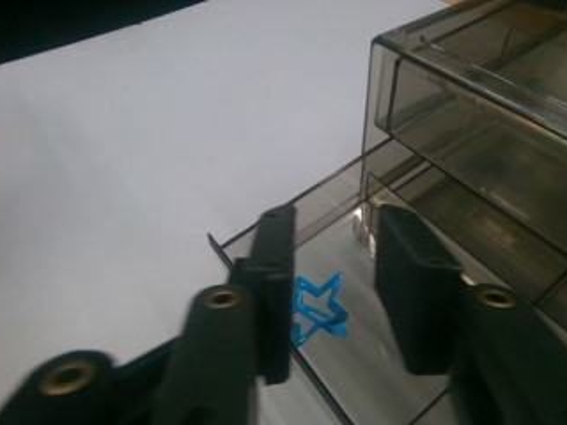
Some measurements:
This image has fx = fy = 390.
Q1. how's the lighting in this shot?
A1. dim, a bit grainy

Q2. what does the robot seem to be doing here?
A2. placing or picking a small item at an open drawer

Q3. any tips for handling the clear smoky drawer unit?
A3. go gently, don't knock the thin drawer walls

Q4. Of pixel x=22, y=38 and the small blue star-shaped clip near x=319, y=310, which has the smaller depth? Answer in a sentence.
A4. Depth-wise, of pixel x=22, y=38 and the small blue star-shaped clip near x=319, y=310, the nearer is the small blue star-shaped clip near x=319, y=310.

